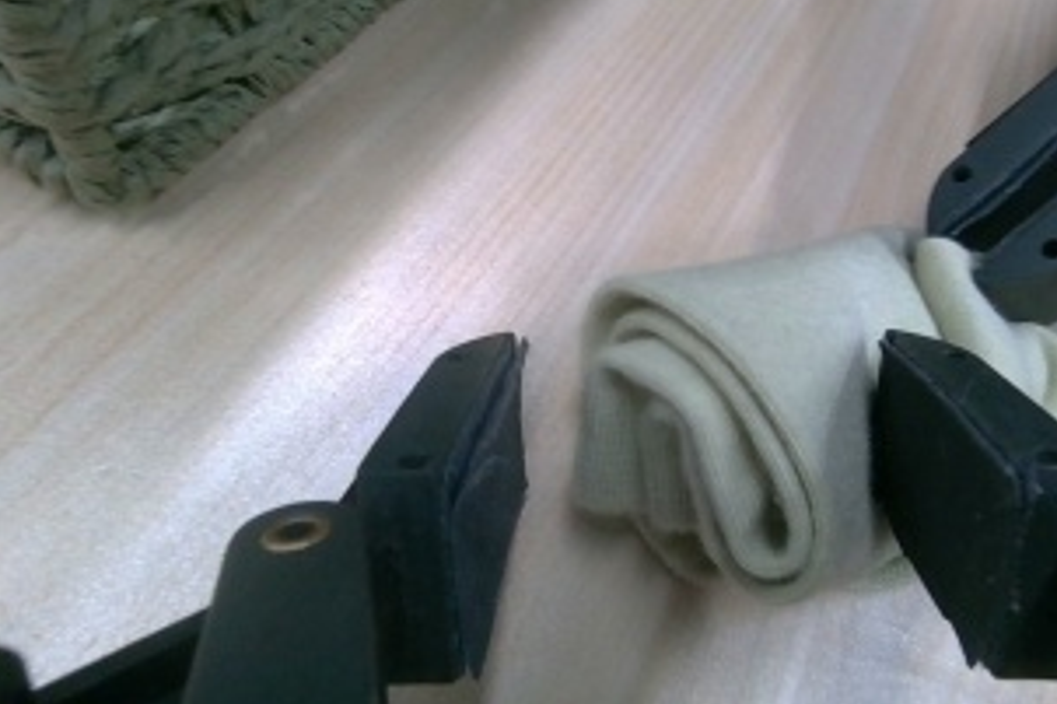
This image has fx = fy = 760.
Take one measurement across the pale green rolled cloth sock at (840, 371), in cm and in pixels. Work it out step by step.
Real size: about 4.0 cm
Edges: (817, 245), (875, 562)
Size in pixels = sqrt((875 - 817)^2 + (562 - 245)^2) = 322 px
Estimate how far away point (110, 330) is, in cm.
10.0
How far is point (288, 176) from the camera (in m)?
0.118
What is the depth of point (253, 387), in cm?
10.2
